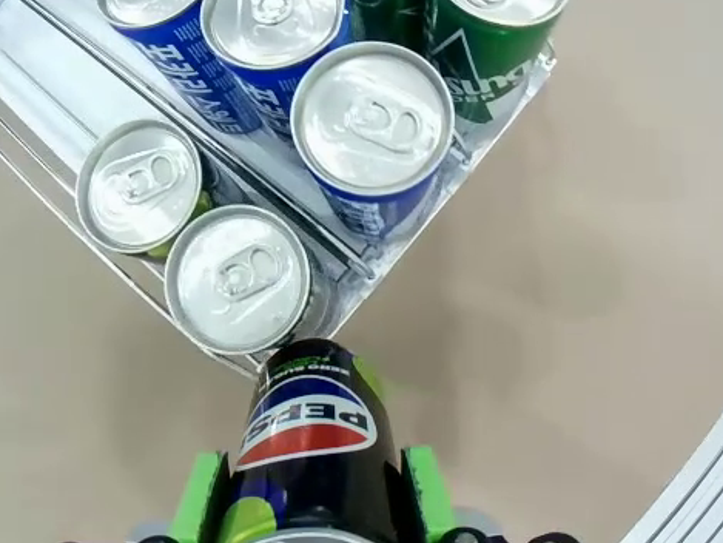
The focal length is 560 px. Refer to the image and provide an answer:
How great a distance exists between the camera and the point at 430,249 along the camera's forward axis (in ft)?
1.021

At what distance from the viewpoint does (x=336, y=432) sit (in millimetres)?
135

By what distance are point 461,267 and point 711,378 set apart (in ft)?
0.587

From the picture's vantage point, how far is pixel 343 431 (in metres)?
0.137

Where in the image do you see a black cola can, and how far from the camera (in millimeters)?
[306,462], 122 millimeters

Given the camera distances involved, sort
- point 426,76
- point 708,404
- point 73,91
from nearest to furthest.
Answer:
1. point 426,76
2. point 708,404
3. point 73,91

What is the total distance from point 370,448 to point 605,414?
221mm

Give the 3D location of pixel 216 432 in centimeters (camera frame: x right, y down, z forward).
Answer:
(-8.5, 9.5, 30.9)

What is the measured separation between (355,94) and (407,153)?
0.084 feet

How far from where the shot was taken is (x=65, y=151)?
0.324 meters

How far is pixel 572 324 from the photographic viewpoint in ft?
1.000

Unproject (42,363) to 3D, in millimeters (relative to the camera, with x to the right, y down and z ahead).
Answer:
(-208, 58, 317)

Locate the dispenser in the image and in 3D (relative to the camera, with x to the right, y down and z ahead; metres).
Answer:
(6, 37), at (-0.264, -0.183, 0.334)

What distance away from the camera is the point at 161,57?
206 mm

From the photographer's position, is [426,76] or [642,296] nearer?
[426,76]

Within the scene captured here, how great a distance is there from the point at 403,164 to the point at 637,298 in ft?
0.679

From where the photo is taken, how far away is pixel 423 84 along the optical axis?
173 mm

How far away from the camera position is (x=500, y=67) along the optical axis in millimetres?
206

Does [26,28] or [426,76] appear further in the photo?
[26,28]
